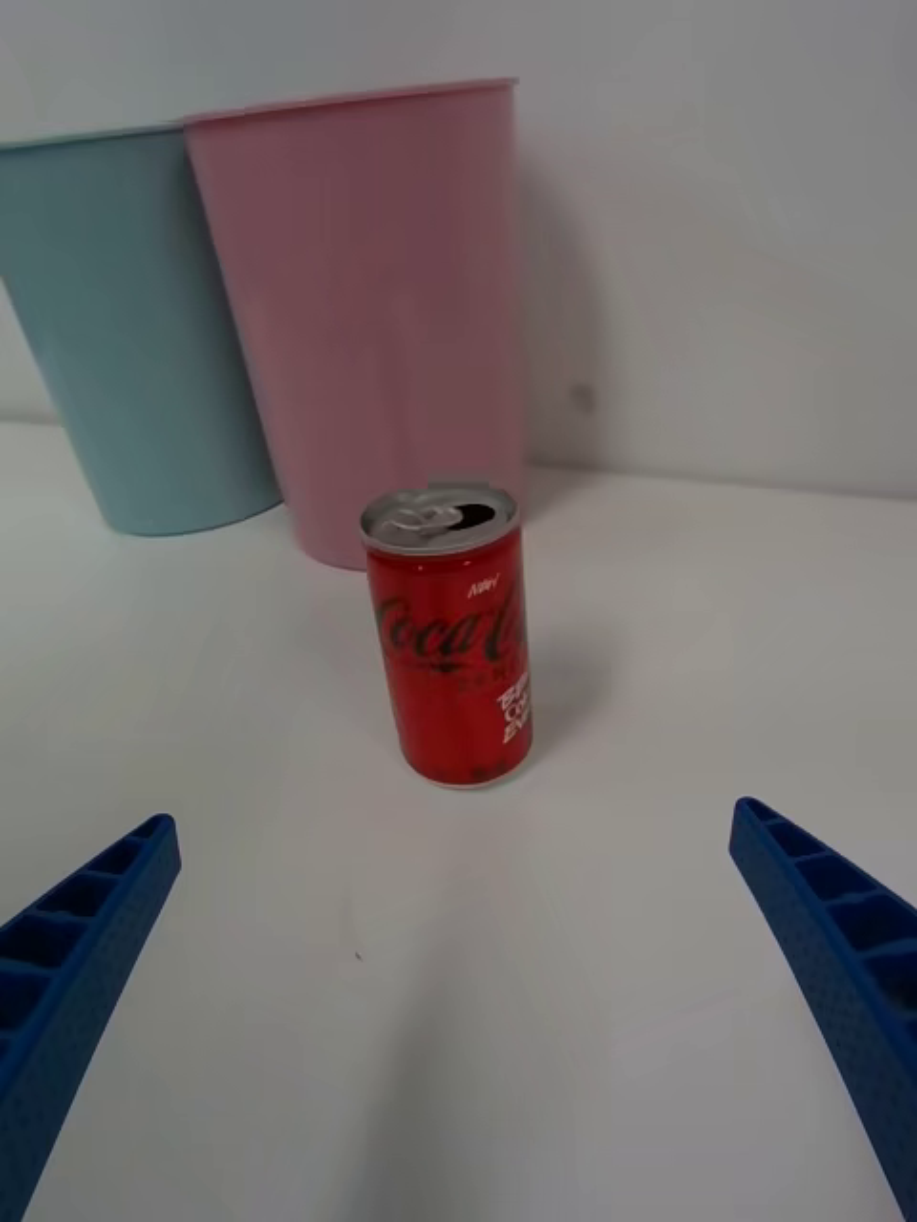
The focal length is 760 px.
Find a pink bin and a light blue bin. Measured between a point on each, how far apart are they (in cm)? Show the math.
Pink bin: pixel (365, 316), depth ≈ 34.7 cm
Light blue bin: pixel (134, 327), depth ≈ 41.6 cm
Gap across the image ≈ 13.9 cm
Depth gap = 41.6 − 34.7 = 6.9 cm
Total distance = √(gap across the image² + depth gap²) = √(13.9² + 6.9²) = 15.5 cm
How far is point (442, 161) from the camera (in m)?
0.321
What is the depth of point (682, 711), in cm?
30.2
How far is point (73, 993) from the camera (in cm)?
9.5
